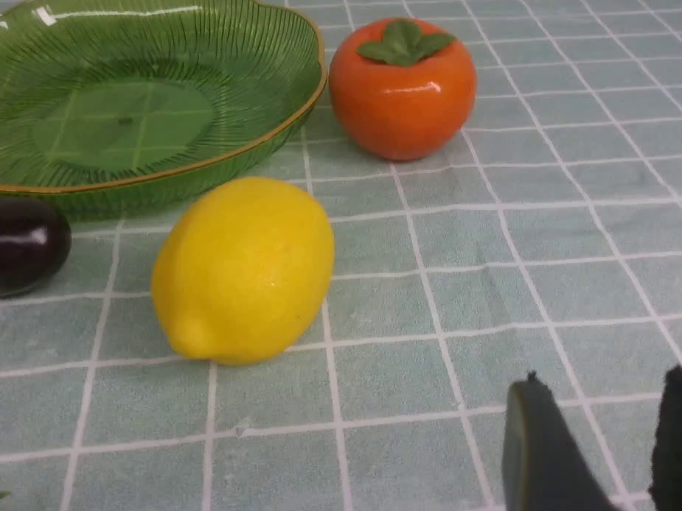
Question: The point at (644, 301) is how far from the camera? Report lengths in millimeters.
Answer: Approximately 296 mm.

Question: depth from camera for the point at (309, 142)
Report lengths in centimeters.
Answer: Approximately 39.6 cm.

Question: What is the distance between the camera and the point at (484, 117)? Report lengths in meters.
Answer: Approximately 0.413 m.

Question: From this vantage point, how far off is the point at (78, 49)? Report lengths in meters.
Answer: Approximately 0.463 m.

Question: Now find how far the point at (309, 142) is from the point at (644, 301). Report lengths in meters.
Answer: Approximately 0.202 m.

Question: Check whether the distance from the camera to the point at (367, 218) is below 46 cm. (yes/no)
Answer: Yes.

